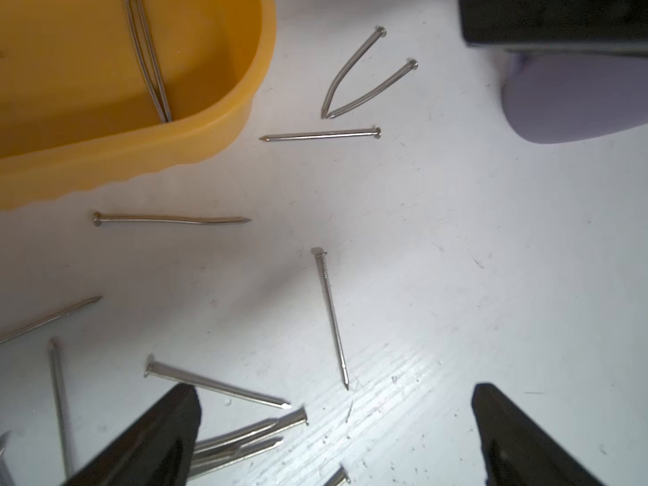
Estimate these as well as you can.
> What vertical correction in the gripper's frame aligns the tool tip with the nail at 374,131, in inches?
In the end effector's frame, the vertical correction needed to align with the nail at 374,131 is 2.0 inches up.
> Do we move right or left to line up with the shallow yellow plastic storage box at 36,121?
Aligning the TCP with the shallow yellow plastic storage box at 36,121 requires a shift to the left.
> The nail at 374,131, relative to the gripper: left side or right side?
Relative to my fingers, the nail at 374,131 is on my right.
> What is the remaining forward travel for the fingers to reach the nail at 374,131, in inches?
For the fingertips to be even with the nail at 374,131, the arm must advance 5.5 inches.
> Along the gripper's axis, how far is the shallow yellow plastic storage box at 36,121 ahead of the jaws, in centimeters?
For the fingertips to be even with the shallow yellow plastic storage box at 36,121, the arm must advance 9.2 centimeters.
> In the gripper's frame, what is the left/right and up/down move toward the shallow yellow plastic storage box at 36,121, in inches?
The alignment correction needed for the shallow yellow plastic storage box at 36,121 in the gripper's frame is 5.9 inches to the left and 2.5 inches up.
